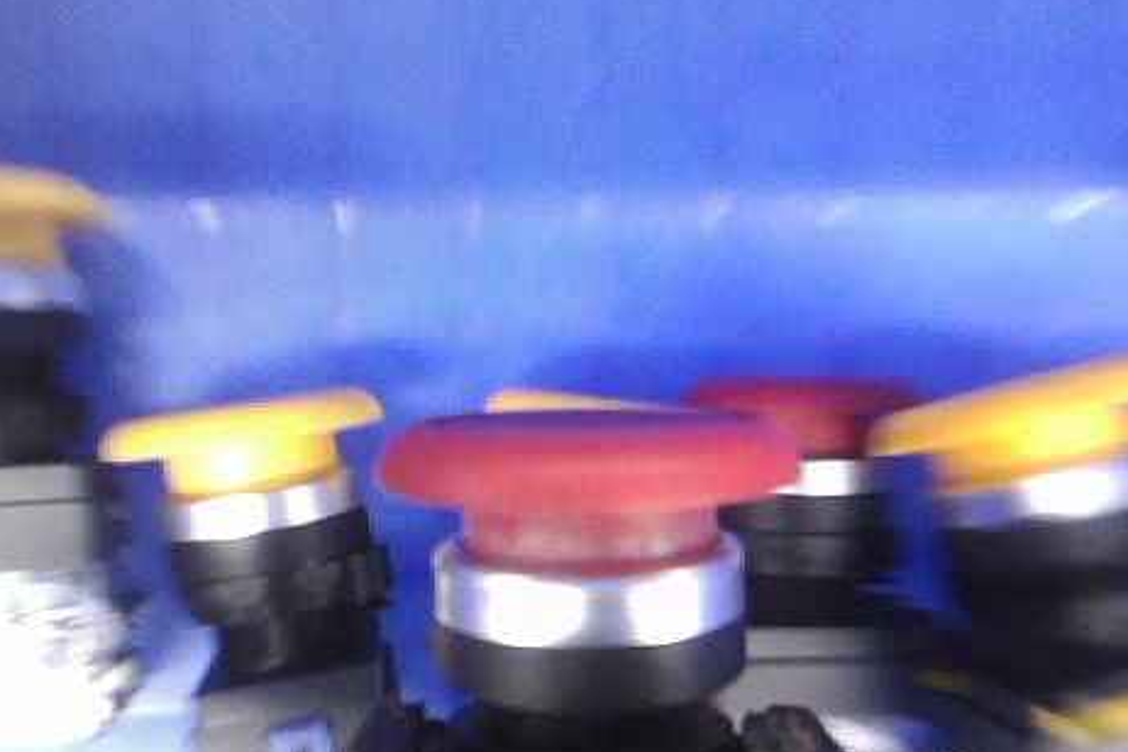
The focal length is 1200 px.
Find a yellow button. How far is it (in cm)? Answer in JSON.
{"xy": [257, 448], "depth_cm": 17.1}
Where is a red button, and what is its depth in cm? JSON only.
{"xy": [577, 491], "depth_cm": 10.1}
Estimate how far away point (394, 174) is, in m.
0.209
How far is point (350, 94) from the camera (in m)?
0.207
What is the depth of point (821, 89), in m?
0.218
